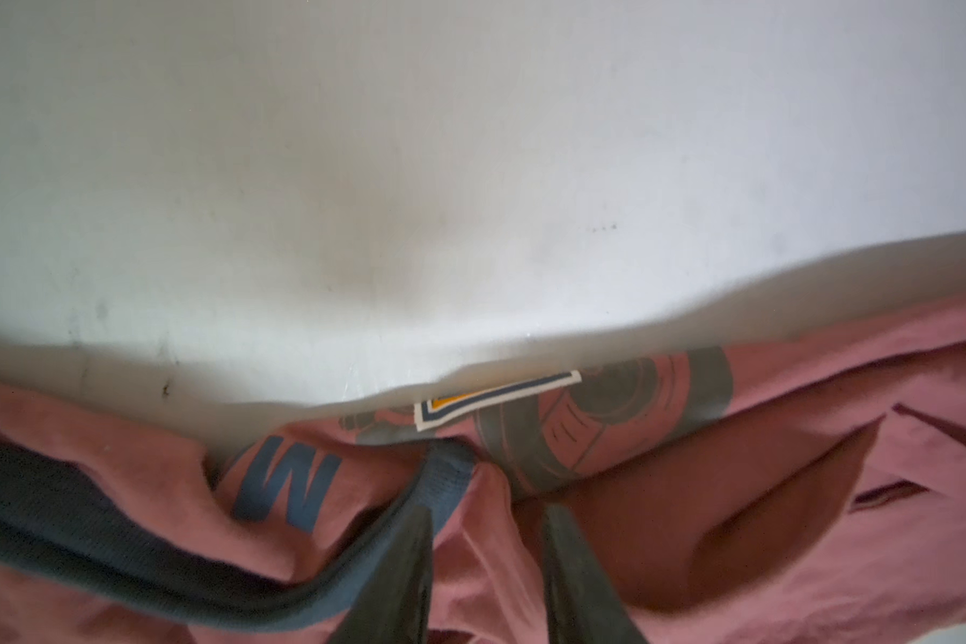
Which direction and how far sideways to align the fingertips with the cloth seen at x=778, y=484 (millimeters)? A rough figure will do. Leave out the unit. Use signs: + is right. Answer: +105
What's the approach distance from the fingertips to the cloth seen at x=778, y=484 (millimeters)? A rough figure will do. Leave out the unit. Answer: 28
